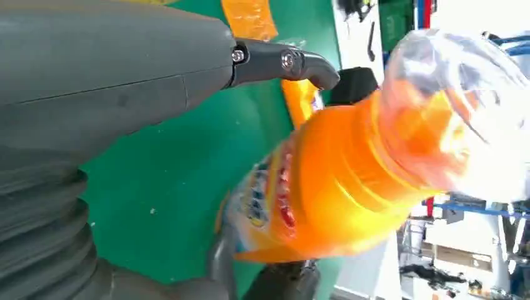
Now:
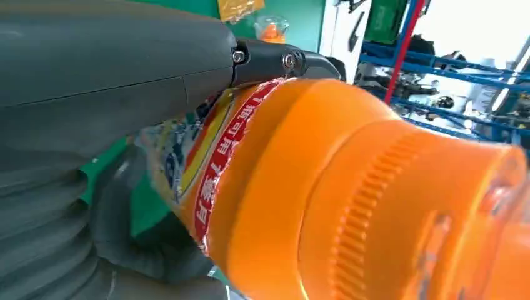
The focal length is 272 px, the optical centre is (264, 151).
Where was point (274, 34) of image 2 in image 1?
hidden
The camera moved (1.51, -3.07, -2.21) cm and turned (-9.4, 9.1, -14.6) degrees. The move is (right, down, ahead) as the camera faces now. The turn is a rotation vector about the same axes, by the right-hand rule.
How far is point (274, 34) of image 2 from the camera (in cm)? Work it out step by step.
Match in image 1: hidden, so can't triangulate
Depth by eye ≈ 48.7 cm
